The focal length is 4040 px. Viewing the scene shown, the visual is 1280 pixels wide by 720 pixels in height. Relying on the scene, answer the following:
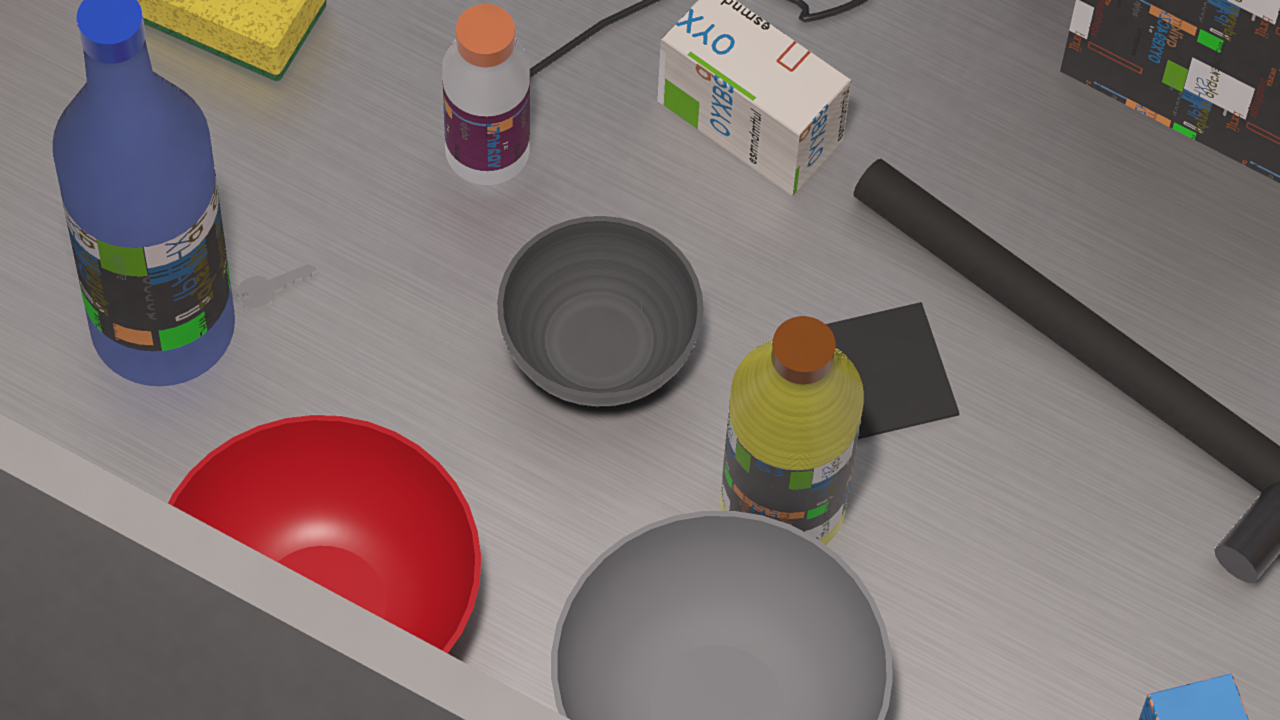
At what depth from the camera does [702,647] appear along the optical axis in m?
2.04

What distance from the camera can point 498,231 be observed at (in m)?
2.15

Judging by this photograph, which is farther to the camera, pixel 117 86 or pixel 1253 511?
pixel 1253 511

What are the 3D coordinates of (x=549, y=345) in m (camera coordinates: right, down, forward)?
(-0.047, -0.008, 2.110)

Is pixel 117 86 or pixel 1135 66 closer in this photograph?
pixel 117 86

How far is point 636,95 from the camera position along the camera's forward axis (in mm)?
2186

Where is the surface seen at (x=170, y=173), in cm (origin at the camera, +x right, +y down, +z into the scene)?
(-22.4, -8.9, 192.8)

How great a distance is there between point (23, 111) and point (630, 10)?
333mm

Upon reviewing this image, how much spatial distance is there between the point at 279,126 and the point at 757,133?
259 millimetres

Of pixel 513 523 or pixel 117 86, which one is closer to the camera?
pixel 117 86

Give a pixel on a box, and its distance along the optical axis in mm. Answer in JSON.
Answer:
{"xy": [753, 91], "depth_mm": 2113}

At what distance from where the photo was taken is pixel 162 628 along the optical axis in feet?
5.38

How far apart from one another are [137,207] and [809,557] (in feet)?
1.23

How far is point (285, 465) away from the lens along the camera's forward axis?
2046 mm

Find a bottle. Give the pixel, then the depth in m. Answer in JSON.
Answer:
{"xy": [142, 208], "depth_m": 1.933}

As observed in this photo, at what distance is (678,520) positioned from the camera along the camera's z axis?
2.01 m

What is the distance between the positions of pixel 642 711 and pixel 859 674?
0.11 m

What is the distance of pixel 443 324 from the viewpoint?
2119 mm

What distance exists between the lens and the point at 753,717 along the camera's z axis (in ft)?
6.62
